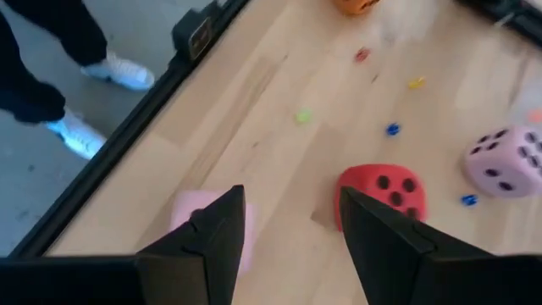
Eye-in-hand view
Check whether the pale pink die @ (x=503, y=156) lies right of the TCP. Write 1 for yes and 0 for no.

1

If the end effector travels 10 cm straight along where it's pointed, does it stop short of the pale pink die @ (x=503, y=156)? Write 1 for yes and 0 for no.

1

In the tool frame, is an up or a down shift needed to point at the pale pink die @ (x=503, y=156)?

down

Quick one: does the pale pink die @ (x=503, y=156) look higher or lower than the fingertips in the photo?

higher

